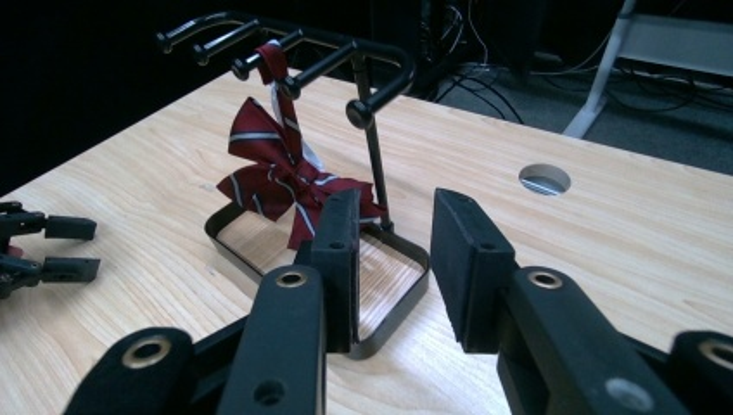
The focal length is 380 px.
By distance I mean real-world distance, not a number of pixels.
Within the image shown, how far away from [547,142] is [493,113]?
1.266 meters

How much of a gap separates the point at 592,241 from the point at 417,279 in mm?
158

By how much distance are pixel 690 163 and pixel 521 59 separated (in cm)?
69.2

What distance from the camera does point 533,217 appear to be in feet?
1.155

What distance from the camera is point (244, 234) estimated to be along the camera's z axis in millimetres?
363

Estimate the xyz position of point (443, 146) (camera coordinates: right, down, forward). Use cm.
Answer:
(9.2, -7.2, 44.4)

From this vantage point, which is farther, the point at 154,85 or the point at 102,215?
the point at 154,85

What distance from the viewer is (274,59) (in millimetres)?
220

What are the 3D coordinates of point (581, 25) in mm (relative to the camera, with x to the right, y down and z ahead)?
(941, -794, 1625)

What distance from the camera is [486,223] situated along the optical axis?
0.084 m

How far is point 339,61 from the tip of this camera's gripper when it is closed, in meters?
0.124

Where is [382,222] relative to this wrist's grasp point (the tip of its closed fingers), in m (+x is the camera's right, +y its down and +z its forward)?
(0.006, 0.006, 0.204)

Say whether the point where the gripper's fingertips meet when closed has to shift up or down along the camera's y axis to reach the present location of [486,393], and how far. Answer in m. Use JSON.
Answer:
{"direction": "down", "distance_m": 0.117}

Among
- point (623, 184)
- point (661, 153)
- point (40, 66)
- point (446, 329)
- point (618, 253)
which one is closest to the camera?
point (446, 329)

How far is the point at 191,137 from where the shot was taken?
521 millimetres

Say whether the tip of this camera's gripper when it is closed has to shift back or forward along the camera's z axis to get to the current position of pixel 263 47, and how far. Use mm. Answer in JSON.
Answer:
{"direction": "forward", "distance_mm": 103}

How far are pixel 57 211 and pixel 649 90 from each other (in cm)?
203.2

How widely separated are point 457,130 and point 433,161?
0.225ft

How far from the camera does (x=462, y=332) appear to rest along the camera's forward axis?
0.272 feet

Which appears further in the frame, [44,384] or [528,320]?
[44,384]

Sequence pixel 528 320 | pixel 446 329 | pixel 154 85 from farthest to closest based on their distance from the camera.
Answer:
pixel 154 85 → pixel 446 329 → pixel 528 320

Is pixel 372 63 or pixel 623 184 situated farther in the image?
pixel 372 63

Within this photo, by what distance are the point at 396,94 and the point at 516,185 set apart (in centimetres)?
25.8

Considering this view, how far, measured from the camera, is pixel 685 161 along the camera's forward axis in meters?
1.286

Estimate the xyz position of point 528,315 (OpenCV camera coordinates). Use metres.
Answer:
(0.028, 0.018, 0.064)

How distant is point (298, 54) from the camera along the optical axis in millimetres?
1488

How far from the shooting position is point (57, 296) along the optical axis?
13.67 inches
